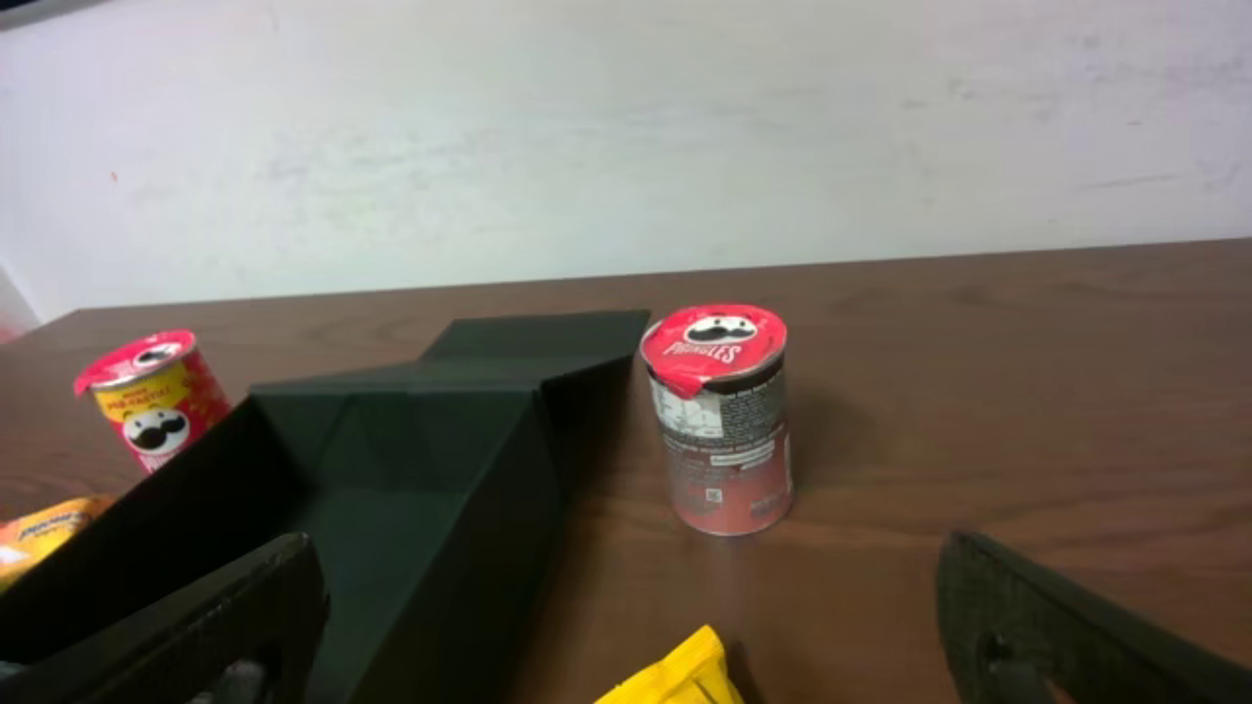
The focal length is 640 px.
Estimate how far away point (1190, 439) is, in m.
0.324
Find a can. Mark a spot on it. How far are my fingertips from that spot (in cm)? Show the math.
Where the fingertips would meet: pixel (619, 582), depth ≈ 9.5 cm
Can: pixel (711, 351), depth ≈ 29.4 cm
Forward = object depth − fingertip depth = 29.4 − 9.5 = 19.9 cm
Right of the fingertips ≈ 4.2 cm
Down from the fingertips ≈ -3.4 cm
Total distance = √(forward² + right² + down²) = √(19.9² + 4.2² + (-3.4)²) = 20.6 cm
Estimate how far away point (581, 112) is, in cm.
59.7
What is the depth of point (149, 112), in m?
0.739
